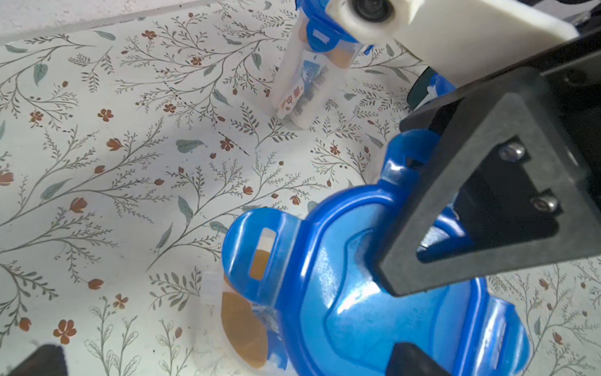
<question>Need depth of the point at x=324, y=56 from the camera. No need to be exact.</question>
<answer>14in</answer>
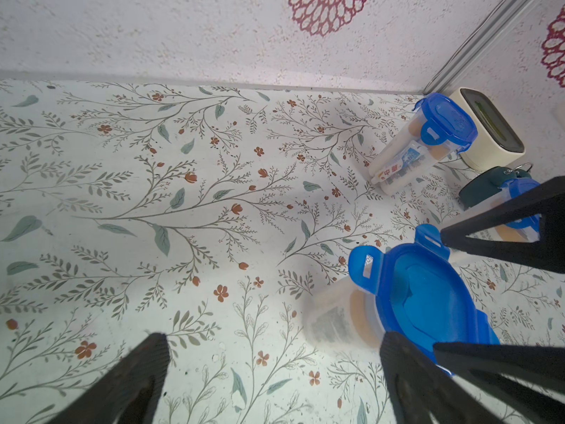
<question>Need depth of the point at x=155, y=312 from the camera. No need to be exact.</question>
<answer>10in</answer>
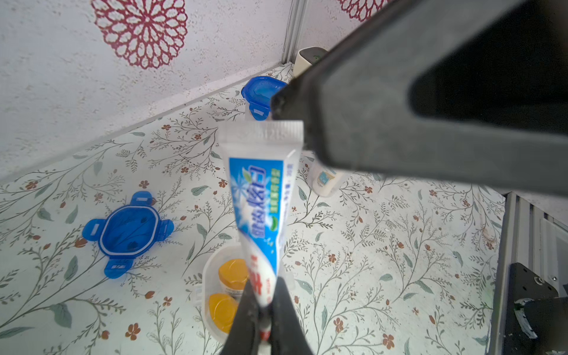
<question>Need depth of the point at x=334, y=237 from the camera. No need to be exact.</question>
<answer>14in</answer>
